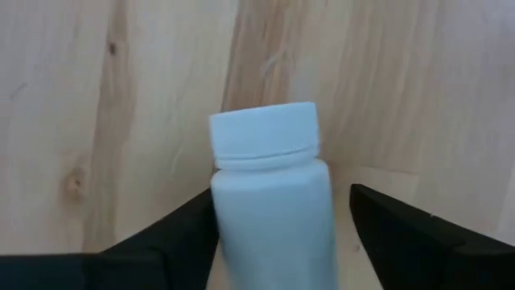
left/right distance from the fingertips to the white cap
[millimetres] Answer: 8 mm left
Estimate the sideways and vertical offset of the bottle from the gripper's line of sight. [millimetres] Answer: 7 mm left and 20 mm up
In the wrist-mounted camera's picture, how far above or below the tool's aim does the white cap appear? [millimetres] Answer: 34 mm up
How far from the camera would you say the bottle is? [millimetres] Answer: 75 mm
